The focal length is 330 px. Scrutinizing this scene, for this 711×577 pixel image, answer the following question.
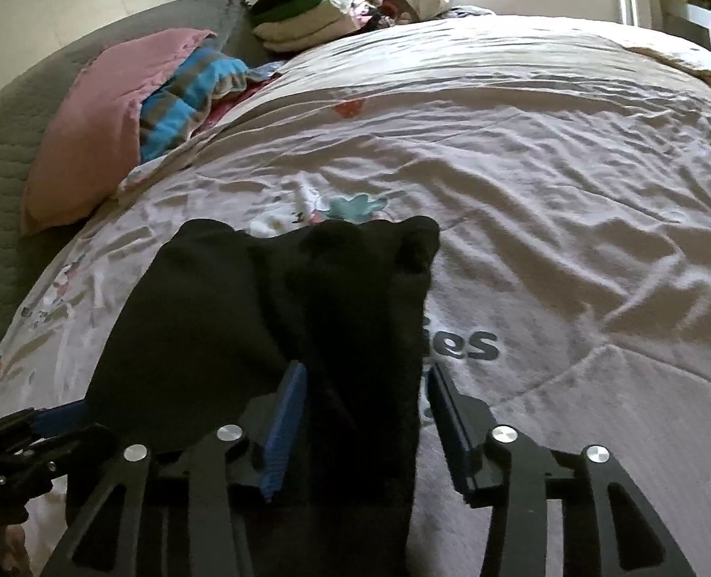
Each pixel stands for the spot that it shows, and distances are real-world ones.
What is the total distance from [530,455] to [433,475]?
68 millimetres

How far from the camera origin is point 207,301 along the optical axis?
16.5 cm

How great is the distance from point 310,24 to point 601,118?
1.54m

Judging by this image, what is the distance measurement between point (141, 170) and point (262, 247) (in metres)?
0.52

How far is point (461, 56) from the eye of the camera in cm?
51.2

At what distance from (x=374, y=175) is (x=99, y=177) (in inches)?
24.51

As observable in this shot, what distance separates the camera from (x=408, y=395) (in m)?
0.13

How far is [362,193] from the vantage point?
0.883 ft

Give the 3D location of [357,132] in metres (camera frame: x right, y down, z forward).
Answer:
(0.002, -0.177, 0.343)

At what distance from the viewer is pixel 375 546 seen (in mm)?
95

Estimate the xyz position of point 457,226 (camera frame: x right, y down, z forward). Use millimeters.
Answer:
(67, -42, 208)

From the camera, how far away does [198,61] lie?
2.087 ft

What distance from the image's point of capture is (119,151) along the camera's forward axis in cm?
50.0

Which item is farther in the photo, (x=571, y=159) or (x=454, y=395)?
(x=571, y=159)

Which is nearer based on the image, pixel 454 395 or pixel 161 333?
pixel 454 395

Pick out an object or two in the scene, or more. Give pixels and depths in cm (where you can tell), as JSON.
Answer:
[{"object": "black garment", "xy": [275, 324], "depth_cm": 15.5}, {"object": "blue striped cloth", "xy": [190, 94], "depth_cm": 60.9}, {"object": "bedspread", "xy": [585, 179], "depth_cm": 19.2}, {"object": "pink pillow", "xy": [99, 121]}]

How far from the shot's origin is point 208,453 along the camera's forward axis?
0.07 m

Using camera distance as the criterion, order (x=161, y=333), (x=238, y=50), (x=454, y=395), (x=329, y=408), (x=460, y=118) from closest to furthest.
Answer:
(x=454, y=395), (x=329, y=408), (x=161, y=333), (x=460, y=118), (x=238, y=50)
